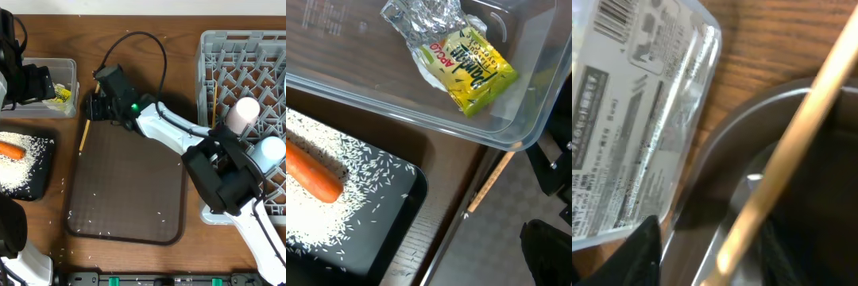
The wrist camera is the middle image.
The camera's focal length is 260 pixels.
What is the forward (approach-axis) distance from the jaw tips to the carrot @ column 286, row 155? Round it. about 16 centimeters
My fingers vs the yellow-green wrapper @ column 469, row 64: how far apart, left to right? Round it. 6 centimeters right
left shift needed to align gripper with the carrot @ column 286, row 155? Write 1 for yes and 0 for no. 1
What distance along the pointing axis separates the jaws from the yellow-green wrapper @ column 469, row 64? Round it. about 17 centimeters
